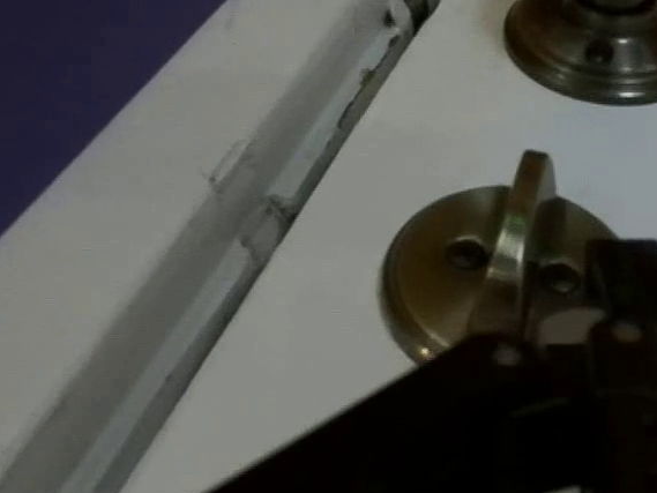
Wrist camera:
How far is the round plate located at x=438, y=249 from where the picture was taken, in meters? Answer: About 0.207 m from the camera.
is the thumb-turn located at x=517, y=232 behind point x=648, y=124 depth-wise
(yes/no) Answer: No
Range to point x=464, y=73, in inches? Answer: 10.5 in or so.
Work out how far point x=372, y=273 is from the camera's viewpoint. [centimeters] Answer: It's roughly 21.3 cm from the lens.
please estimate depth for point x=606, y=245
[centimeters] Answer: 15.7 cm or so.
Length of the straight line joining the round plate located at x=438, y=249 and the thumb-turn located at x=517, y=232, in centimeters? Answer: Roughly 2.6 cm.
